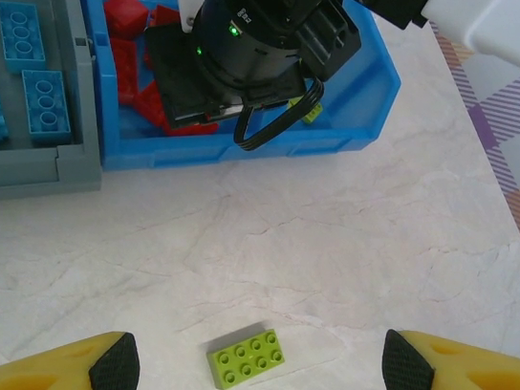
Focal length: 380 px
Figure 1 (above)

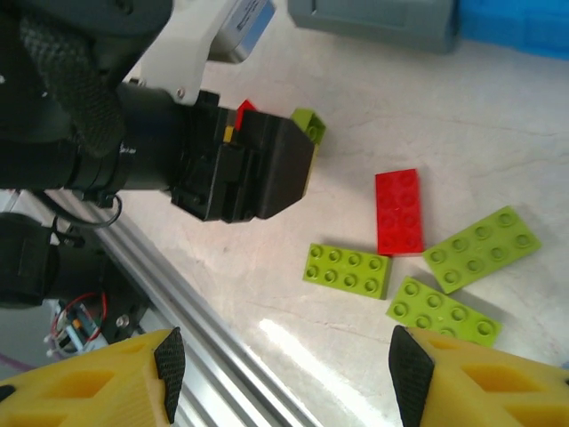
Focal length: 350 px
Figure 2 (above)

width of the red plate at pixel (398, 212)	0.032 metres
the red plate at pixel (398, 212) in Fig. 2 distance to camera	0.259 metres
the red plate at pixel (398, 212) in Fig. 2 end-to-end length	0.064 metres
